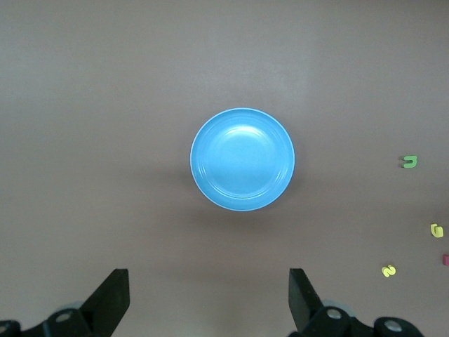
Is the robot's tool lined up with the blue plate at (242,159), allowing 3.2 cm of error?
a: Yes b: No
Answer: b
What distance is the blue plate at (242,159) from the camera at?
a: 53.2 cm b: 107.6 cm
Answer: a
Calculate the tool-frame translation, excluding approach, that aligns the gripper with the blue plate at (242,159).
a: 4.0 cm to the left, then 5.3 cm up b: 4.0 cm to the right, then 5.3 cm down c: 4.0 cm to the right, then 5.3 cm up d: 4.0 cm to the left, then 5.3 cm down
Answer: c
